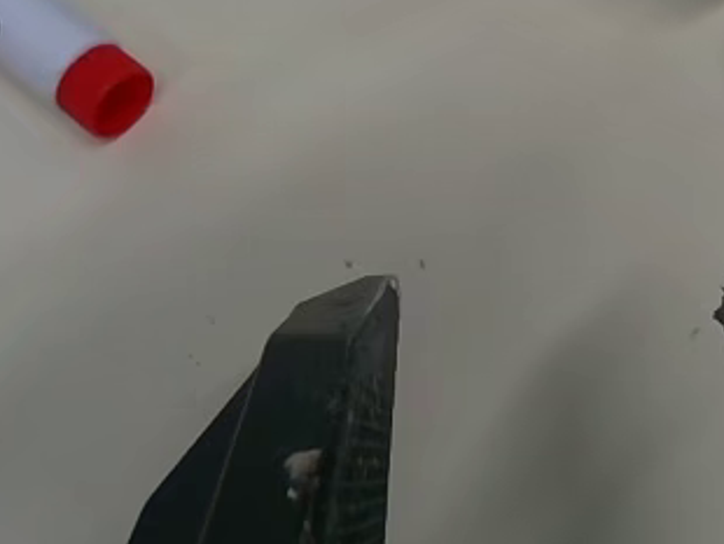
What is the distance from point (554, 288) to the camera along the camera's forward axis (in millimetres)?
135

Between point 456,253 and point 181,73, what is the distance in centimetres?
5.3

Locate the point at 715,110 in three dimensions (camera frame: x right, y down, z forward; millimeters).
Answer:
(58, -27, 145)

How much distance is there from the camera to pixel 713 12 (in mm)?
151

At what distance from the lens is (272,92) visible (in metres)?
0.149

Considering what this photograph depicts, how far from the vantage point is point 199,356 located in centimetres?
13.6

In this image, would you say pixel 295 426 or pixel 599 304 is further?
pixel 599 304

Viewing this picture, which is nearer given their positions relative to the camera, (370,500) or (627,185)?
(370,500)

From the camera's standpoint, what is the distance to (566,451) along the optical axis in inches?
4.88

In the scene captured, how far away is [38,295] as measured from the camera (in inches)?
5.50

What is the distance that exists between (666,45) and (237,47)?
0.071 meters

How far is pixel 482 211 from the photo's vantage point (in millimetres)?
140

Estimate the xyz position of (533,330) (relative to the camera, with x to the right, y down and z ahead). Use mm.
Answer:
(25, 8, 132)

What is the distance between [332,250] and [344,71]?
0.102 feet

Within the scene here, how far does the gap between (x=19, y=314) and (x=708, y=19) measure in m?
0.118

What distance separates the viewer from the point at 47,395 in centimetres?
13.5

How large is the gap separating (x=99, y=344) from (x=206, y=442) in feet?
0.224

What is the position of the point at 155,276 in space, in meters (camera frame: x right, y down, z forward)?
(-0.030, 0.001, 0.140)

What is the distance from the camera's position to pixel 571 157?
143mm

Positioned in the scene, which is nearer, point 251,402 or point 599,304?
point 251,402

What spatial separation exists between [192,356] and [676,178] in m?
0.078
